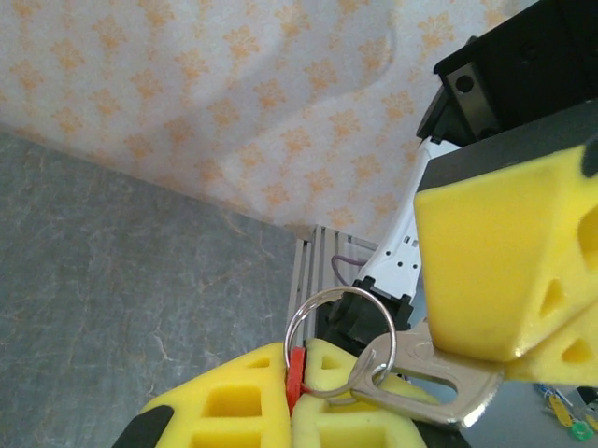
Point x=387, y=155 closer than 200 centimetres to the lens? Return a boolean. True
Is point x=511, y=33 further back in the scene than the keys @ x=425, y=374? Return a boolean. True
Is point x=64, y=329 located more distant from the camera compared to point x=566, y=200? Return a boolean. True
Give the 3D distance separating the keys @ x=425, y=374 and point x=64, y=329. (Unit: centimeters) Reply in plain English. It's about 46.2 centimetres.
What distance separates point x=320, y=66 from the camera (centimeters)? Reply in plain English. Roughly 61.1 centimetres from the viewpoint.
